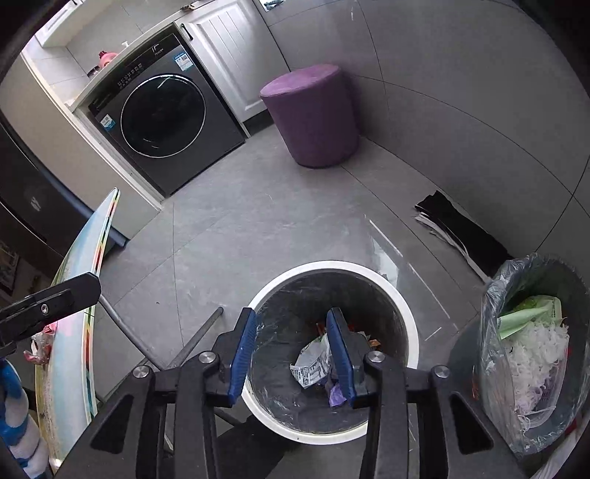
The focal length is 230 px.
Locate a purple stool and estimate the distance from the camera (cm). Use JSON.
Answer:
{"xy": [313, 114], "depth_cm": 63.1}

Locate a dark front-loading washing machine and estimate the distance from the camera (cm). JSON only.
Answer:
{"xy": [166, 118], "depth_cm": 88.7}

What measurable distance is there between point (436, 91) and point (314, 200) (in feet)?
1.74

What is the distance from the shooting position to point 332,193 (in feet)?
2.45

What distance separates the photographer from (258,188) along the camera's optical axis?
91.2cm

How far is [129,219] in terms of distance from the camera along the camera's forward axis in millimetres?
1142

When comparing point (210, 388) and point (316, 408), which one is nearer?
point (210, 388)

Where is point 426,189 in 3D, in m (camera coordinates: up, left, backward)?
(0.213, -0.430, -0.609)

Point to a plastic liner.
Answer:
(502, 295)

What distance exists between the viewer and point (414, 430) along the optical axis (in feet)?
1.08

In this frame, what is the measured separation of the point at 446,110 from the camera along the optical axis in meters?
0.37

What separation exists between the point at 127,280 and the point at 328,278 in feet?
3.82

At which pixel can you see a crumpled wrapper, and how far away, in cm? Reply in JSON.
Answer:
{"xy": [313, 363], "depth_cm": 38.4}

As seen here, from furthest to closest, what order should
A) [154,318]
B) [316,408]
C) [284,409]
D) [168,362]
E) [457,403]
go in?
1. [154,318]
2. [168,362]
3. [316,408]
4. [284,409]
5. [457,403]

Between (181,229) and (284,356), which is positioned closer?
(284,356)

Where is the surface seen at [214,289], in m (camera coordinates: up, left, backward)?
(-0.111, 0.257, -0.729)

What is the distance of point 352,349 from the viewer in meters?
0.09

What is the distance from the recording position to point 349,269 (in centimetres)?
30.1

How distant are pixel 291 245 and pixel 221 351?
0.62m

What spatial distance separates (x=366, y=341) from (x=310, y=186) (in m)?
0.77

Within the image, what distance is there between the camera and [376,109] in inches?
24.84
